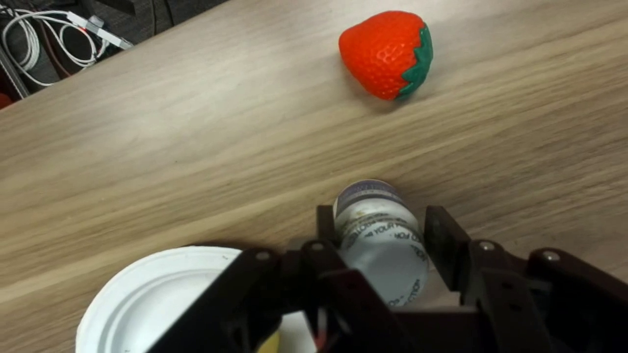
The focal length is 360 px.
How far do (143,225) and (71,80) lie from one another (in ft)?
0.357

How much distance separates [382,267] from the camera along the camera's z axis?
0.152 meters

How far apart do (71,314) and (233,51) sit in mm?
236

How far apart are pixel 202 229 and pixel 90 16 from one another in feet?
4.655

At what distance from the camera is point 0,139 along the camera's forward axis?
0.841ft

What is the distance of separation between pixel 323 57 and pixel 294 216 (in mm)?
104

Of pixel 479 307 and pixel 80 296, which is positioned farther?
pixel 80 296

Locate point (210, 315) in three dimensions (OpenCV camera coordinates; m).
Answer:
(-0.027, 0.034, 0.091)

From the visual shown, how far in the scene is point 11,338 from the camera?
290 millimetres

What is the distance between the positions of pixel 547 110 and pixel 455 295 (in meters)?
0.129

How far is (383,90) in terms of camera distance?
18.9 centimetres

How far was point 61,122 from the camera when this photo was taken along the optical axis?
0.815 feet

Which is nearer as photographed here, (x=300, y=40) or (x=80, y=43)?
(x=300, y=40)

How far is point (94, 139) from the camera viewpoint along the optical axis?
24.8 centimetres

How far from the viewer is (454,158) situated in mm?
223

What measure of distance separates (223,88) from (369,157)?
0.338 feet

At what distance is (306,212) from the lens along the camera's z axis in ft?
0.790

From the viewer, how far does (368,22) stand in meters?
0.189

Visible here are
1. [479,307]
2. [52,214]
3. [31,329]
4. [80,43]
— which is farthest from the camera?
[80,43]

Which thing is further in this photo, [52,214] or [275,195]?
[52,214]

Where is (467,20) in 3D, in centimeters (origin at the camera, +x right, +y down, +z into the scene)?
(8.7, -9.1, 20.7)

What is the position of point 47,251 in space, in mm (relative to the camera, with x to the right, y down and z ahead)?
(-201, 54, 270)

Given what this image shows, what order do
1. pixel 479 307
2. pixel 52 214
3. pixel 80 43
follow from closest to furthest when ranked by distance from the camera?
pixel 479 307 < pixel 52 214 < pixel 80 43
